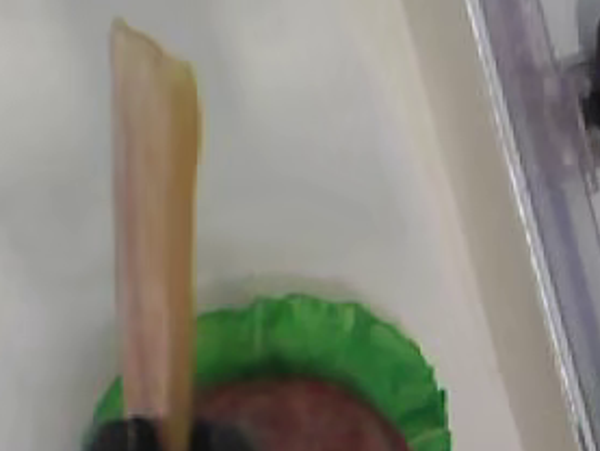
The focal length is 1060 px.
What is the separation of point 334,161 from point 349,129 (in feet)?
0.037

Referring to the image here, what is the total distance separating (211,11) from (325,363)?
0.366 ft

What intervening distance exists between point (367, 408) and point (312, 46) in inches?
4.37

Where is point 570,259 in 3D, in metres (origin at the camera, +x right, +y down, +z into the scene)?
(0.088, 0.011, 0.363)

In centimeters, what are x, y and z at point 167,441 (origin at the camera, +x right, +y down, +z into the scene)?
(-1.4, 2.3, 11.1)

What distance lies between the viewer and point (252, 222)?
333mm

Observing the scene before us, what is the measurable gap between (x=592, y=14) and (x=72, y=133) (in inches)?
6.72

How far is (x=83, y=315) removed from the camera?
32.1 centimetres

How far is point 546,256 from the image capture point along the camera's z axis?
357mm

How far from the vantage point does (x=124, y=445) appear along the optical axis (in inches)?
4.21

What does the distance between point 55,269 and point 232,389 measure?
67 millimetres

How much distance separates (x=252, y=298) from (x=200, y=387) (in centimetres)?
4.1

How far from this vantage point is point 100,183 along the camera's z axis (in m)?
0.317

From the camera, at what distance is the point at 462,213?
351 millimetres

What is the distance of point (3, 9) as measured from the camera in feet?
0.994

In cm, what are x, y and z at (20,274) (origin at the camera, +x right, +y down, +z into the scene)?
(-8.4, 1.5, 31.4)

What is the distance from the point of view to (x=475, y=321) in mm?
360

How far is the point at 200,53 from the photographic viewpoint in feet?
1.054
